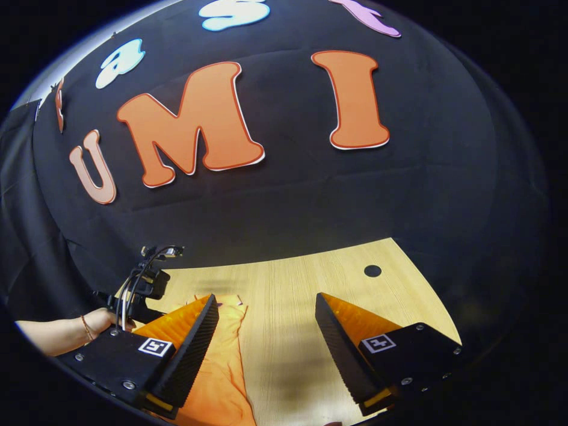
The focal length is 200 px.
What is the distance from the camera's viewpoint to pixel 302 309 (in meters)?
0.444

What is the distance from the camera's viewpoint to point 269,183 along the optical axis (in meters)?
0.477

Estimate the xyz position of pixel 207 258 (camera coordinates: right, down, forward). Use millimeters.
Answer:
(-277, 189, 649)

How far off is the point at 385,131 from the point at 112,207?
894 mm

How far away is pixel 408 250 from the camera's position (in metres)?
0.649

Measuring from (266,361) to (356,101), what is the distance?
672 millimetres

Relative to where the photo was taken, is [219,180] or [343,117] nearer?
[343,117]

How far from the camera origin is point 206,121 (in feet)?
1.214

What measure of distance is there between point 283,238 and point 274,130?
1.176 ft

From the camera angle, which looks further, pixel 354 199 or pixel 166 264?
pixel 166 264

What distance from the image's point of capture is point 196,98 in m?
0.331

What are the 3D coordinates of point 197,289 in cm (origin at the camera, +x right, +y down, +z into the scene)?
(-28.3, 29.4, 55.6)

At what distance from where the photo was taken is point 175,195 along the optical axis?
48.8cm

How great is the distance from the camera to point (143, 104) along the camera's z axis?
1.037 ft

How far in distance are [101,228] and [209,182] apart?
571mm

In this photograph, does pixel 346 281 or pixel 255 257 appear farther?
pixel 255 257

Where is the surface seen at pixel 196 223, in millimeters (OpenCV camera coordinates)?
(-268, 36, 551)

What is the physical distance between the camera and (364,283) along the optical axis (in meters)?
0.488

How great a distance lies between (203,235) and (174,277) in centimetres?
26.1

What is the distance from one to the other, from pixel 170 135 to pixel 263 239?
435mm

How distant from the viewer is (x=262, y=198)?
1.653ft
